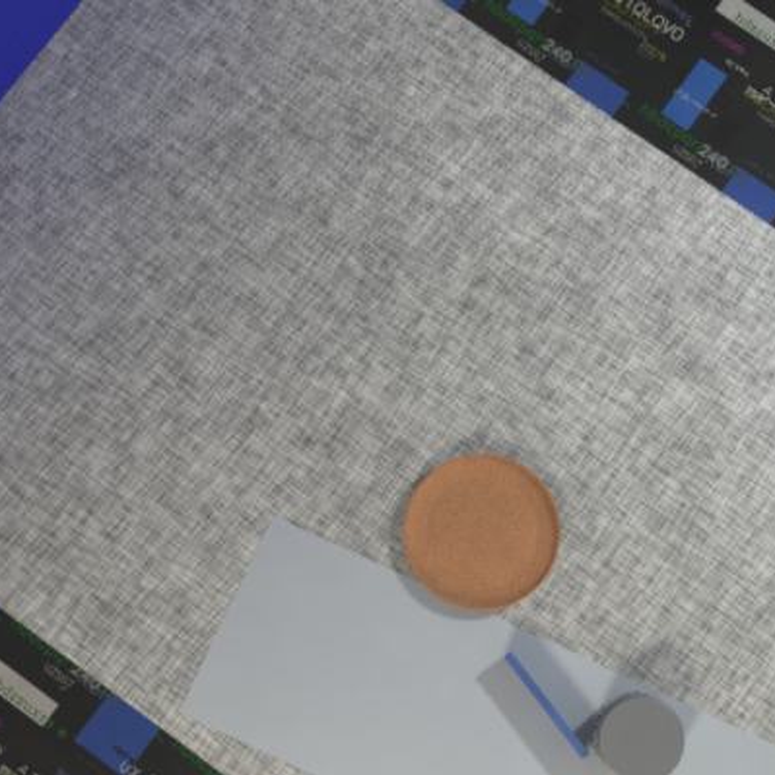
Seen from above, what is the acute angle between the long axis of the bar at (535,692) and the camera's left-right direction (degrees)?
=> 53 deg
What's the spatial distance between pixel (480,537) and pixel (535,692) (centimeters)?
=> 16 centimetres
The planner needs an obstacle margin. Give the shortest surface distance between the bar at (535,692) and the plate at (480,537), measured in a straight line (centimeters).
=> 4 centimetres
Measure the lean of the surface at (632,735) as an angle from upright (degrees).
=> 90 deg
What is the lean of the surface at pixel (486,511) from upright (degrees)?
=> 90 deg
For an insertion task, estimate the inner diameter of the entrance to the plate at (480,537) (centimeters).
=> 15 centimetres
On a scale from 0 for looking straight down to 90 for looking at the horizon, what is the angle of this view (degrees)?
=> 12 deg
